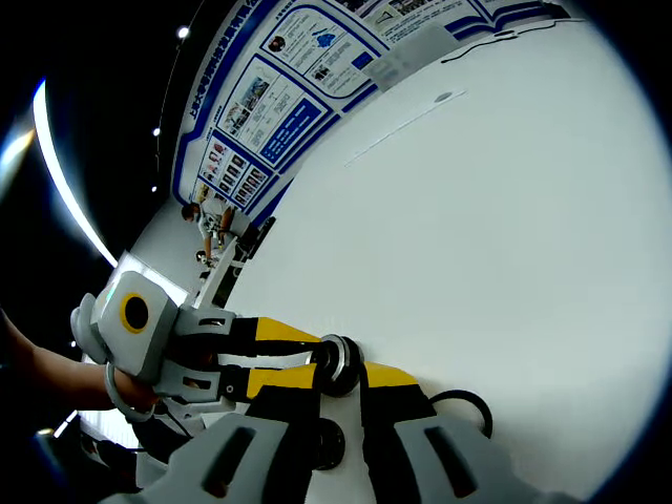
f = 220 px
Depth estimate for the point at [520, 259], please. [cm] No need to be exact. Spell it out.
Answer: Nine centimetres
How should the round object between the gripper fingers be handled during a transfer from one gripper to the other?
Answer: It should be held steadily by one gripper until the other has a secure grasp.
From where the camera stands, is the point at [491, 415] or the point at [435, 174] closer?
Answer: The point at [491, 415]
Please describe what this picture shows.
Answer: A fisheye view shows two grippers with black and yellow fingers meeting at a small round object above a white table, with people and blue-and-white wall displays in the background.
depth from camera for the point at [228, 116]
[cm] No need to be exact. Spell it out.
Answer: Two hundred three centimetres
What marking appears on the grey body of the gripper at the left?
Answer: A yellow circle with a dark centre.
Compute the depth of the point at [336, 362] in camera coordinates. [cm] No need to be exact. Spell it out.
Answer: Thirteen centimetres
